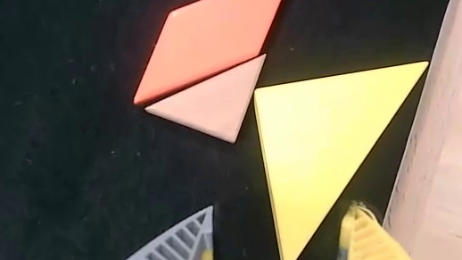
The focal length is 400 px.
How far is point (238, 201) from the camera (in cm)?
15.3
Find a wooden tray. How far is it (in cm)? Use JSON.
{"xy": [459, 212], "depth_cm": 15.9}
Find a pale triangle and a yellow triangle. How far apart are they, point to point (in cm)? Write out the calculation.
Pale triangle: at (212, 106), depth: about 14.5 cm
Yellow triangle: at (319, 126), depth: about 14.8 cm
Offset in the image plane: about 3.9 cm
Depth offset = 14.8 - 14.5 = 0.3 cm
Straight-line distance = sqrt(offset in the image plane^2 + depth offset^2) = sqrt(3.9^2 + 0.3^2) = 3.9 cm
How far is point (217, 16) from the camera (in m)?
0.143
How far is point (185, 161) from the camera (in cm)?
15.2
